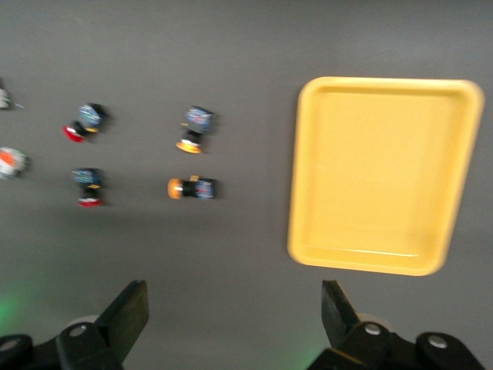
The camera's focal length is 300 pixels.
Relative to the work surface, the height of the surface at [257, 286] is 0.0 centimetres.
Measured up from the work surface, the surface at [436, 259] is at 2.3 centimetres.
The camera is 52.9 centimetres above the work surface.
